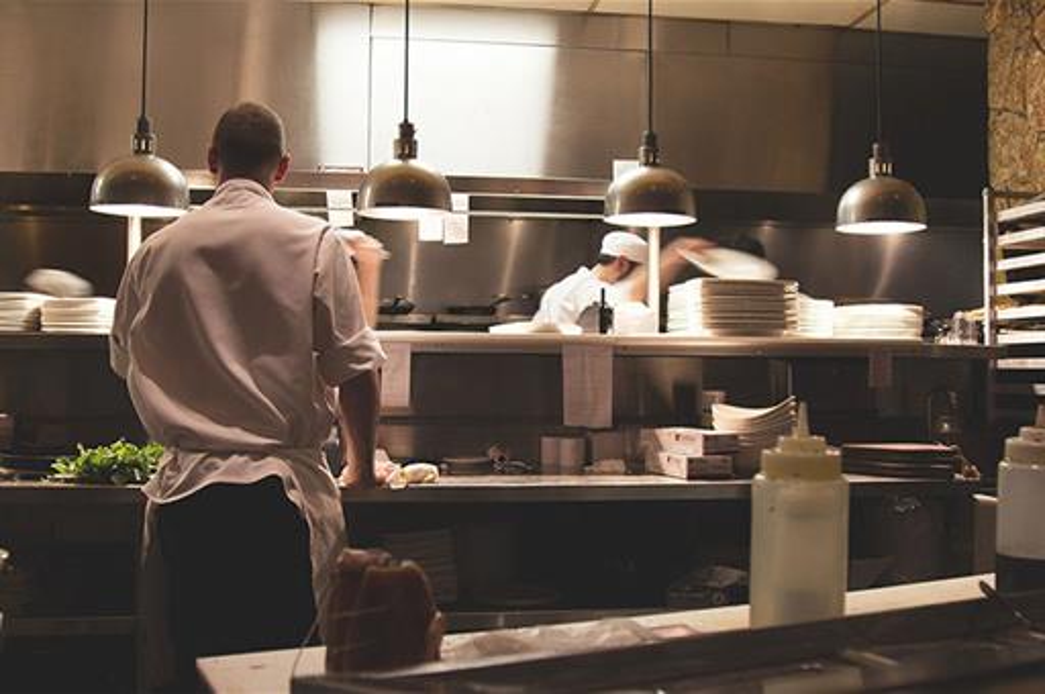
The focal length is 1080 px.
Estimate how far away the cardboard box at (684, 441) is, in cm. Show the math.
Endpoints: (641, 435), (739, 445)
Physical size ≈ 34.2 cm
Size in the image = √((739 − 641)² + (445 − 435)²) = 99 px
Depth = focal length × physical size / size in the image = 1080 × 34.2 / 99 = 373.1 cm
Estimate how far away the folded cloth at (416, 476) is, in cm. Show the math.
Endpoints: (387, 479), (440, 471)
Physical size ≈ 17.1 cm
Size in the image = √((440 − 387)² + (479 − 471)²) = 54 px
Depth = focal length × physical size / size in the image = 1080 × 17.1 / 54 = 342.0 cm
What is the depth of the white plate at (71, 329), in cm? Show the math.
Endpoints: (40, 328), (110, 330)
Physical size ≈ 26.8 cm
Size in the image = √((110 − 40)² + (330 − 328)²) = 70 px
Depth = focal length × physical size / size in the image = 1080 × 26.8 / 70 = 413.5 cm
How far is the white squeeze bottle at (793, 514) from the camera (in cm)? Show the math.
Endpoints: (798, 403), (798, 623)
Physical size ≈ 23.4 cm
Size in the image = 623 − 403 = 220 px
Depth = focal length × physical size / size in the image = 1080 × 23.4 / 220 = 114.9 cm
